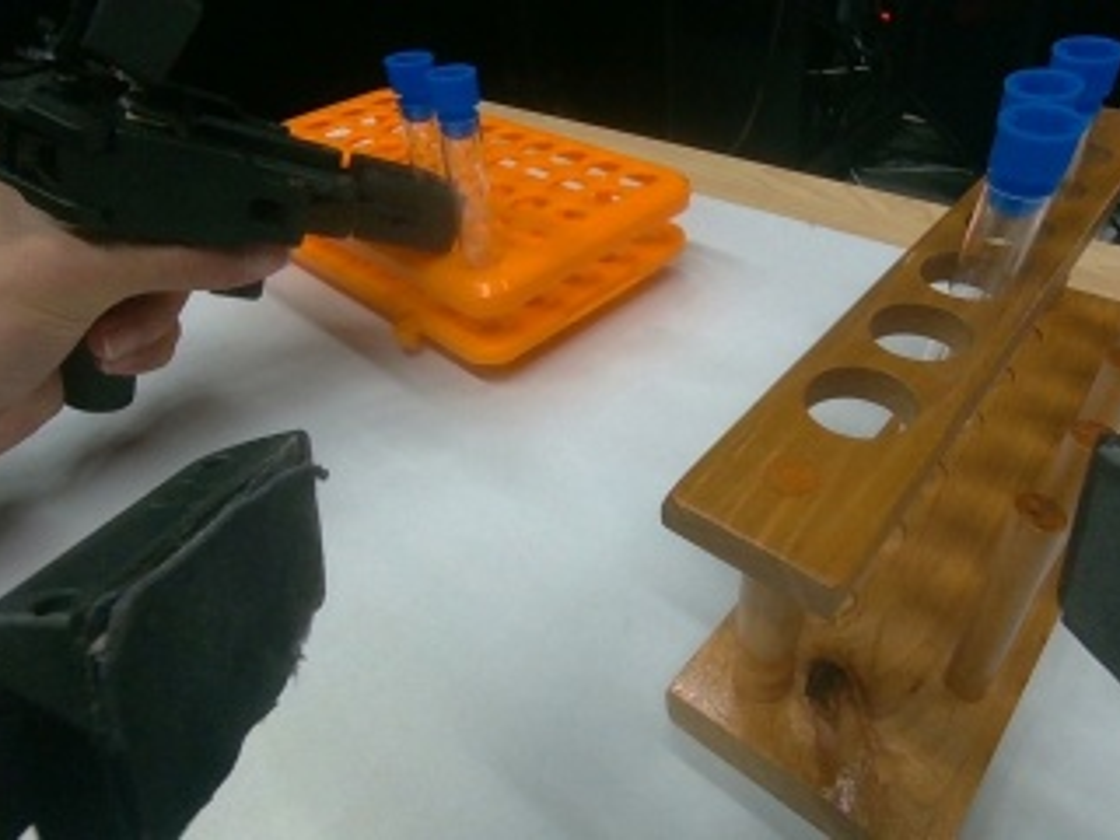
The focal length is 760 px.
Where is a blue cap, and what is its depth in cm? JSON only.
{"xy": [1037, 134], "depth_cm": 16.1}
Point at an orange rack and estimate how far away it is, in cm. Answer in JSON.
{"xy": [582, 201], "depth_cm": 32.4}
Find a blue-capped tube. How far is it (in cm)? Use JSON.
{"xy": [456, 78], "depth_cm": 23.9}
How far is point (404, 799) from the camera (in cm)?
18.4
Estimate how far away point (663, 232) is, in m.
0.347
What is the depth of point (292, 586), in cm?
8.2
